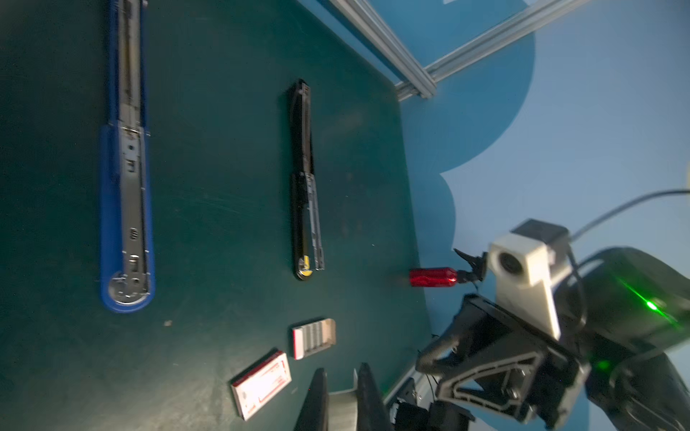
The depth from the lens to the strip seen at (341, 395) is 96 millimeters.
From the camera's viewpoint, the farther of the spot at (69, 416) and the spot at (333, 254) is the spot at (333, 254).
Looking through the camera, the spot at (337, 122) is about 467 millimeters away.
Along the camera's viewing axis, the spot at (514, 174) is 579 millimeters out.
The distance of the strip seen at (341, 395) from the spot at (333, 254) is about 326 millimeters.
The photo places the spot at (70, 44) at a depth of 201 millimeters.
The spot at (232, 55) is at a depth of 311 millimeters.
